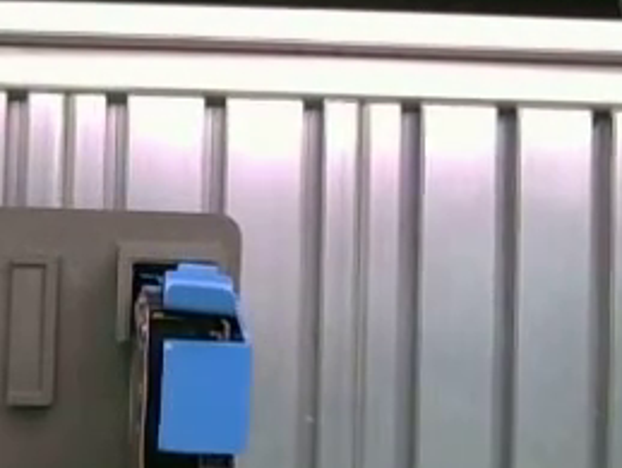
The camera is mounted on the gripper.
Estimate depth: the surface at 483,34.

around 0.397 meters

camera to the surface at 359,116 distance pls

around 0.392 meters

How far from the camera would you say the surface at 210,390 is?

around 0.222 meters

Relative to the camera, is the surface at 397,207 farther off than the surface at 606,1? True or false?

false

What distance separates the surface at 570,294 from the camera?

around 0.406 meters

Depth of the surface at 272,459 from the viewer?

around 0.384 meters

Determine the distance from the surface at 483,34 to the surface at 359,116.

around 0.061 meters

